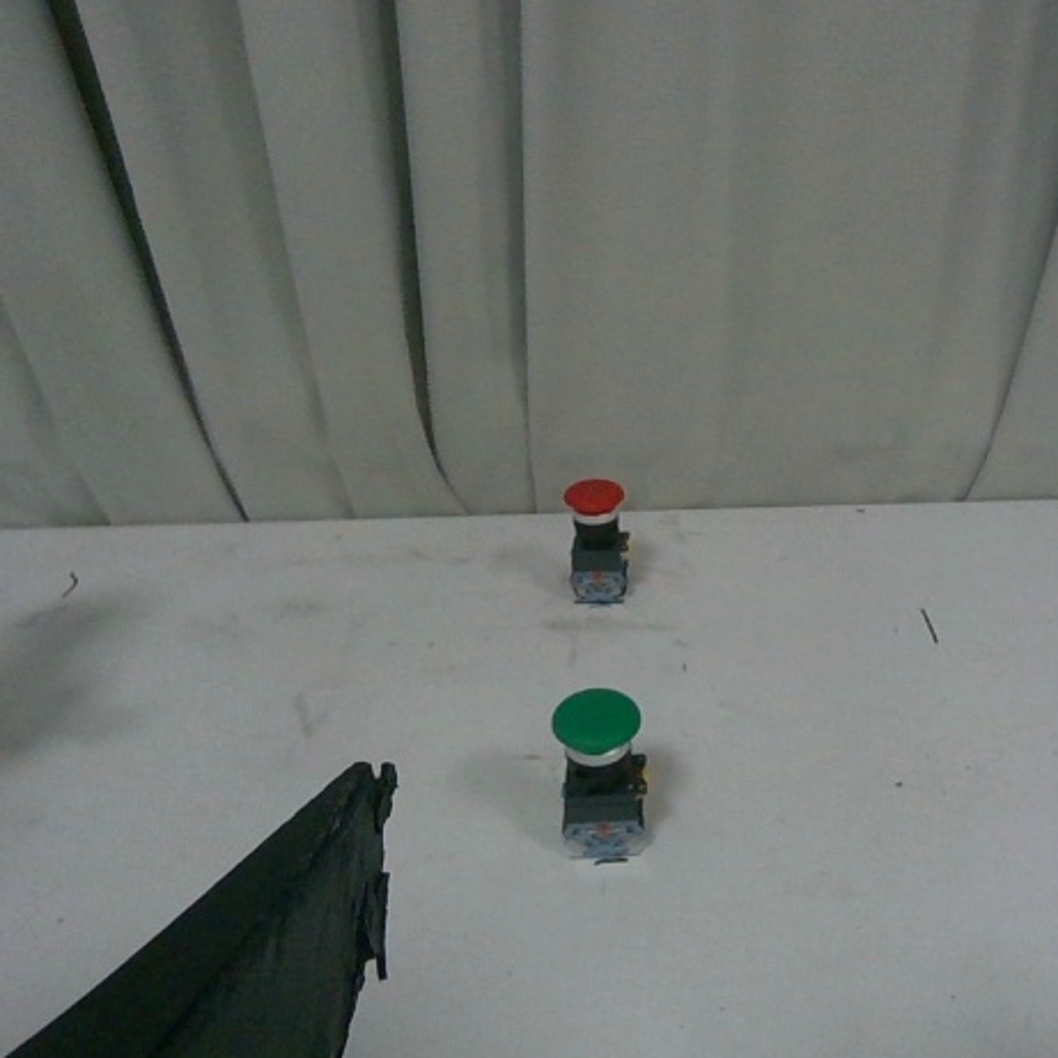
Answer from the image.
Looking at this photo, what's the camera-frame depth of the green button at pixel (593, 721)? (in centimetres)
The green button at pixel (593, 721) sits about 38.9 cm away.
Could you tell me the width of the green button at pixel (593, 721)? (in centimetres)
Around 3.6 cm, I'd say.
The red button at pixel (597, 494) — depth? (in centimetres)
Close to 57.9 cm.
